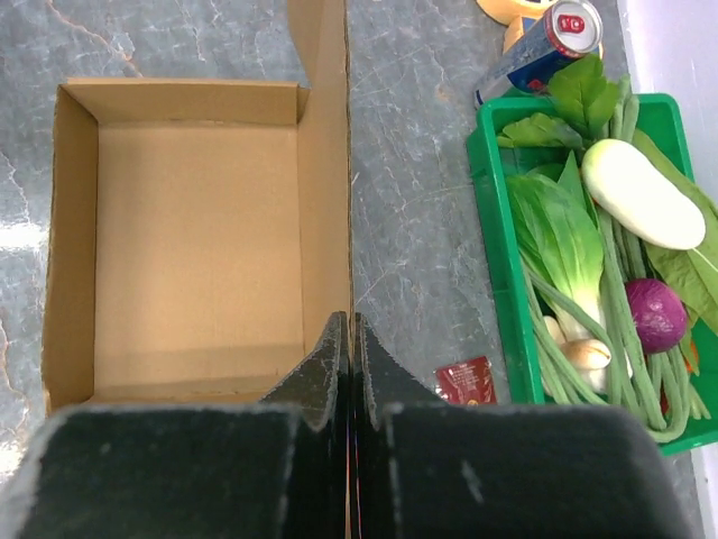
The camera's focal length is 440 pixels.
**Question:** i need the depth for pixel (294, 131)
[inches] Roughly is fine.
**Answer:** About 17 inches.

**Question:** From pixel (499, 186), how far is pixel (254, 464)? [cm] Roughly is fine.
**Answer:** About 42 centimetres.

